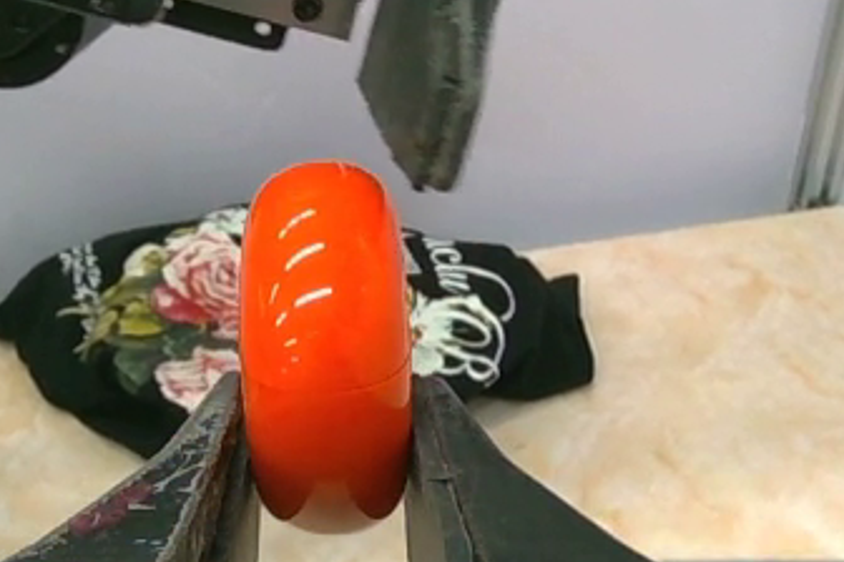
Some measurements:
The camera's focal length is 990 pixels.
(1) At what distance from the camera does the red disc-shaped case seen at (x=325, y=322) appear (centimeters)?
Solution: 11.0 centimeters.
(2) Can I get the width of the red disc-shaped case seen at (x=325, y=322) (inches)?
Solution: 0.8 inches.
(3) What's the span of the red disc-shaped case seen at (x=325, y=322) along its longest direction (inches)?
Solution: 1.8 inches.
